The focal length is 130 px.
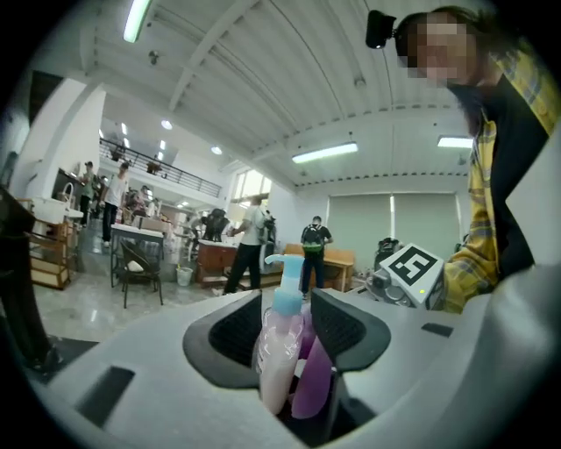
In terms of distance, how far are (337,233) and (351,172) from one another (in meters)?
1.660

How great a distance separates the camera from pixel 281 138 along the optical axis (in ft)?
7.563

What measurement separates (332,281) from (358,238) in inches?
51.44

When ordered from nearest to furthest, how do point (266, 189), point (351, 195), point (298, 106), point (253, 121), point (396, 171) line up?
point (298, 106) < point (253, 121) < point (396, 171) < point (351, 195) < point (266, 189)

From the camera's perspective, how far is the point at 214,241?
2.542 m

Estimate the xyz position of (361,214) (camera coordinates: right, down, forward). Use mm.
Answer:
(1977, -280, 3215)

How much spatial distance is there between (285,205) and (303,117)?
9.966 feet

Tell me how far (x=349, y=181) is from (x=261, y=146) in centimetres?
245.3

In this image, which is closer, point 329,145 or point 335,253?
point 329,145

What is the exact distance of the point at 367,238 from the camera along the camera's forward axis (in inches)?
119.37

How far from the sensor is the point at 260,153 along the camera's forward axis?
8.810ft

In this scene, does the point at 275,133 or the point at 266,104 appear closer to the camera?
the point at 266,104

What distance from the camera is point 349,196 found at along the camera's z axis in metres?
3.470

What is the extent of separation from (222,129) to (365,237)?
13.300ft

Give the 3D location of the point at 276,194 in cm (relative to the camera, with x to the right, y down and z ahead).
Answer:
(-36.4, -116.5, 492.4)

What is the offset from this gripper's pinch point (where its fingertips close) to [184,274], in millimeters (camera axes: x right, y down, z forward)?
(-1633, 746, 1637)

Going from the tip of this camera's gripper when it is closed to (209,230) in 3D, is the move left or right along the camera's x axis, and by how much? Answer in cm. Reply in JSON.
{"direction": "left", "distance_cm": 153.5}

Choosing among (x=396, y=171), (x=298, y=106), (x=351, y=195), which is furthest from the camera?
(x=351, y=195)

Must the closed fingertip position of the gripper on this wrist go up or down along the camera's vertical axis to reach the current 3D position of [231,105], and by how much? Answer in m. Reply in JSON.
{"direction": "up", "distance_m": 1.967}

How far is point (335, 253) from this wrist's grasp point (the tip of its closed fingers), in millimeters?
3431

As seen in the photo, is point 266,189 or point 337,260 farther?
point 266,189

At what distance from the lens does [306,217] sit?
13.355 ft

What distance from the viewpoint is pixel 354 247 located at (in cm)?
319.0

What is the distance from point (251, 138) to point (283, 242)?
10.223 ft

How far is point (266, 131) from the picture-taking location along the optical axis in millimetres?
2167

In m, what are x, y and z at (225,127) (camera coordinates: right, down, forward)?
(-1.171, -1.891, 2.102)

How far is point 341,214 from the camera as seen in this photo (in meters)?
3.538
